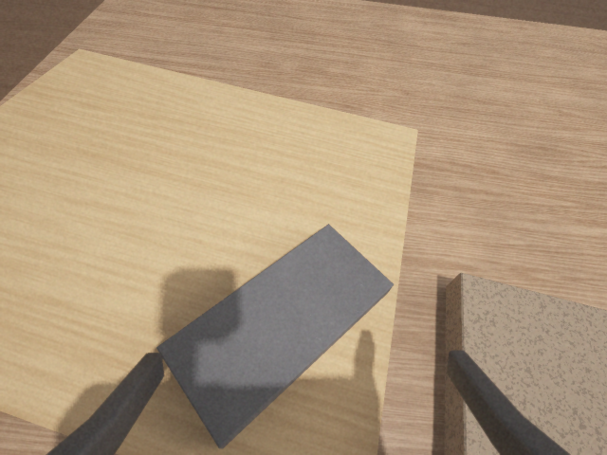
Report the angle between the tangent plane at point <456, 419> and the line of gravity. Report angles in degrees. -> 0 degrees
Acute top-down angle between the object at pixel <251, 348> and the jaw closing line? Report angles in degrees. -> 41 degrees
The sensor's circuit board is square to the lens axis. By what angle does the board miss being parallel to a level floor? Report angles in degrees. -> 35 degrees
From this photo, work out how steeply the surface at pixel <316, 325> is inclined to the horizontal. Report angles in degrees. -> 0 degrees
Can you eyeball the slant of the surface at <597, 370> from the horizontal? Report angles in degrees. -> 0 degrees
